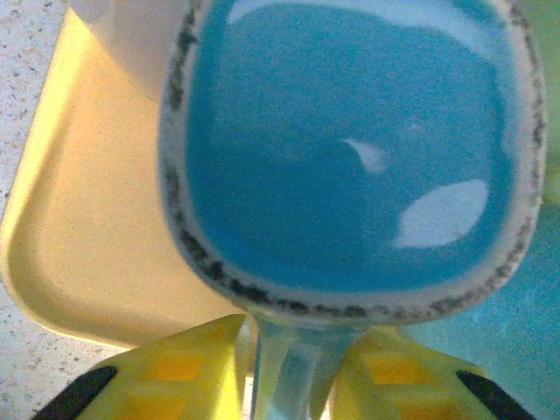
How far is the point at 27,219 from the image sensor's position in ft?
0.44

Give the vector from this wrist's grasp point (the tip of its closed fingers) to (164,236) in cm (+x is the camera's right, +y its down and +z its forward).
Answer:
(-4.9, -2.3, 4.9)

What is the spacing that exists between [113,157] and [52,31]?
0.06 metres

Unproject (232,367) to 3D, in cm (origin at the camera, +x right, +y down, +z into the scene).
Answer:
(-1.0, 3.3, 7.2)

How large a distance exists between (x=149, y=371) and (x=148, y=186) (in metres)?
0.09

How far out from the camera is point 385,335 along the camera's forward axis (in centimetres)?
7.6

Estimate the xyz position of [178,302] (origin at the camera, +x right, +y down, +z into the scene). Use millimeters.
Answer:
(-42, 38, 141)

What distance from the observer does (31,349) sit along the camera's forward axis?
140 mm

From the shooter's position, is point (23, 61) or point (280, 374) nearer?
point (280, 374)

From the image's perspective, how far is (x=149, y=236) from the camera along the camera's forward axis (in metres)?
0.14

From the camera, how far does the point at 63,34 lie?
134 mm

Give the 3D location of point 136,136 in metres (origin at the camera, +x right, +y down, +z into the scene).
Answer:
(-0.060, -0.031, 0.142)

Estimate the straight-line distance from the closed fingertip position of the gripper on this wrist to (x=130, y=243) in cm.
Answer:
8.1

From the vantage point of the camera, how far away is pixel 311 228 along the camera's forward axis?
5.5cm

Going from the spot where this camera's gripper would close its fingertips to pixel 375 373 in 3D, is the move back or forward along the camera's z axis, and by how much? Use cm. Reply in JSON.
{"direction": "back", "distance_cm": 2.5}

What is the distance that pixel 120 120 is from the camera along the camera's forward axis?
0.14 meters

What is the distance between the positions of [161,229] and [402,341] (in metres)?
0.10

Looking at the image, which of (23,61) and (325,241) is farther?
(23,61)

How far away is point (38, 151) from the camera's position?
132 millimetres

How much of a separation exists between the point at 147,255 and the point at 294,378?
97mm

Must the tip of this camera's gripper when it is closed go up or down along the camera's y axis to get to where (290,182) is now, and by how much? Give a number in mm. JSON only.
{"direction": "up", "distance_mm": 39}

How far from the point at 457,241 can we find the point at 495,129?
0.064 feet

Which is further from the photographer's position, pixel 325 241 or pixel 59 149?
pixel 59 149

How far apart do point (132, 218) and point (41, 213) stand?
3.6cm

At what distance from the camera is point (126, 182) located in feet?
0.46
